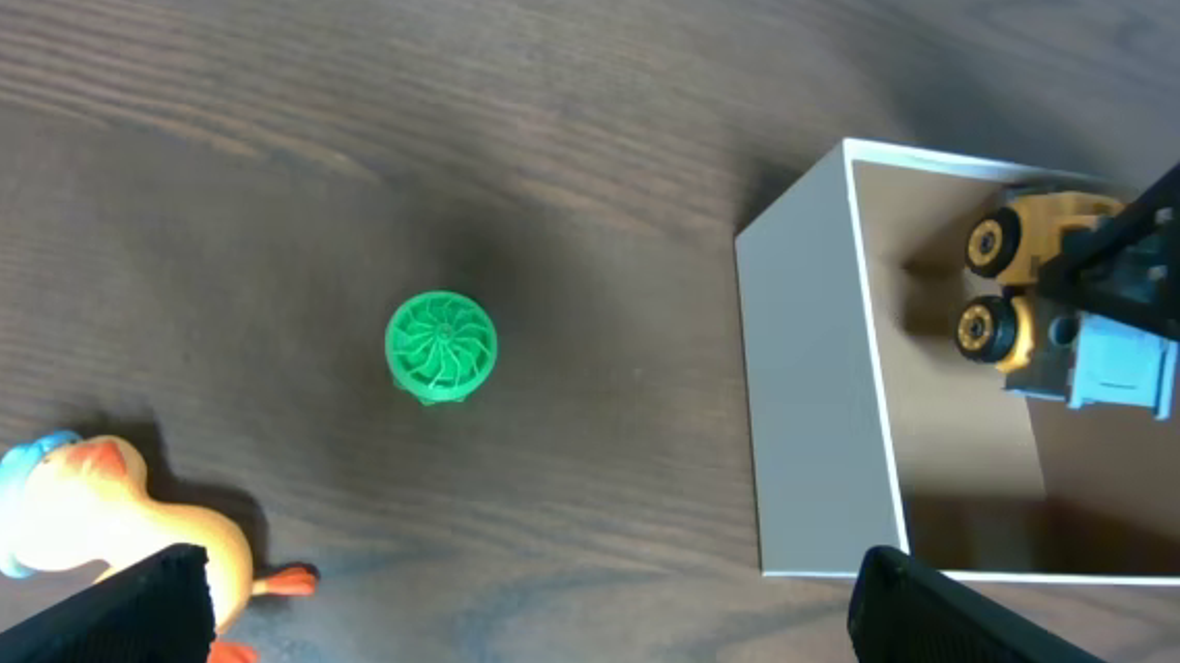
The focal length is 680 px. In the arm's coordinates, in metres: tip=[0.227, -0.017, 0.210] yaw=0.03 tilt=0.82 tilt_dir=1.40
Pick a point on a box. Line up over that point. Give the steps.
Box: at (1021, 489)
Spot straight below the gripper: (414, 581)
Offset right in the image ≈ 0.337 m
Offset up in the image ≈ 0.051 m
Image right, in the arm's axes = (cos(yaw), sin(yaw)) = (cos(0.03), sin(0.03)) = (1.000, 0.030)
Image up, in the arm's axes = (-sin(yaw), cos(yaw)) = (-0.030, 1.000)
Move = offset right × image right + offset up × image up = 0.337 × (1.000, 0.030) + 0.051 × (-0.030, 1.000) = (0.335, 0.061) m
Target = tip + move = (0.227, -0.017) + (0.335, 0.061) = (0.562, 0.044) m
Length of the move = √(0.335² + 0.061²) = 0.341 m
Lined up before the move (within 0.02 m)? 0.341 ≥ 0.02, so no
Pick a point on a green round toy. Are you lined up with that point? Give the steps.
Green round toy: at (441, 336)
Spot straight below the gripper: (414, 581)
Offset right in the image ≈ 0.004 m
Offset up in the image ≈ 0.106 m
Image right, in the arm's axes = (cos(yaw), sin(yaw)) = (cos(0.03), sin(0.03)) = (1.000, 0.030)
Image up, in the arm's axes = (-sin(yaw), cos(yaw)) = (-0.030, 1.000)
Move = offset right × image right + offset up × image up = 0.004 × (1.000, 0.030) + 0.106 × (-0.030, 1.000) = (0.001, 0.106) m
Target = tip + move = (0.227, -0.017) + (0.001, 0.106) = (0.228, 0.089) m
Length of the move = √(0.001² + 0.106²) = 0.106 m
Lined up (within 0.02 m)? 0.106 ≥ 0.02, so no
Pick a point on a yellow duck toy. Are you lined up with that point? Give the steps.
Yellow duck toy: at (69, 512)
Spot straight below the gripper: (414, 581)
Offset right in the image ≈ -0.129 m
Offset up in the image ≈ 0.022 m
Image right, in the arm's axes = (cos(yaw), sin(yaw)) = (cos(0.03), sin(0.03)) = (1.000, 0.030)
Image up, in the arm's axes = (-sin(yaw), cos(yaw)) = (-0.030, 1.000)
Move = offset right × image right + offset up × image up = -0.129 × (1.000, 0.030) + 0.022 × (-0.030, 1.000) = (-0.130, 0.018) m
Target = tip + move = (0.227, -0.017) + (-0.130, 0.018) = (0.097, 0.001) m
Length of the move = √((-0.130)² + 0.018²) = 0.131 m
Lined up (within 0.02 m)? 0.131 ≥ 0.02, so no
